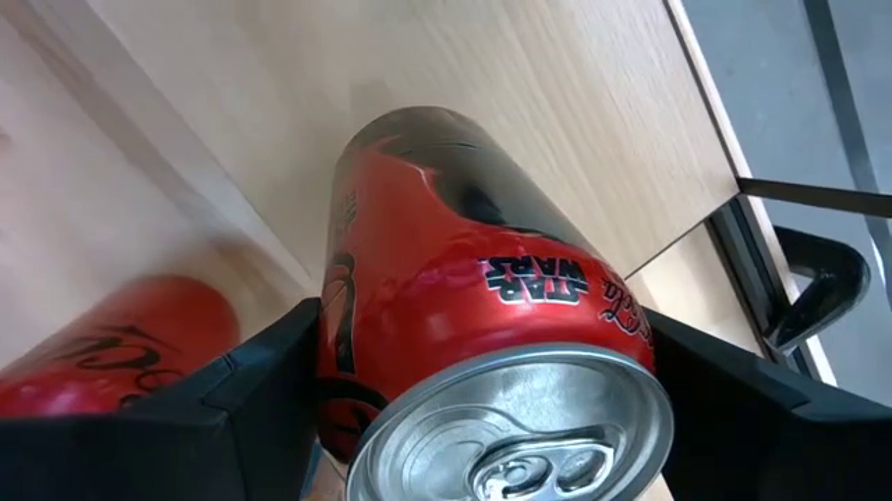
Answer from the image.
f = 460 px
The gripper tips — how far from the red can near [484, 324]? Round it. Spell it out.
Five centimetres.

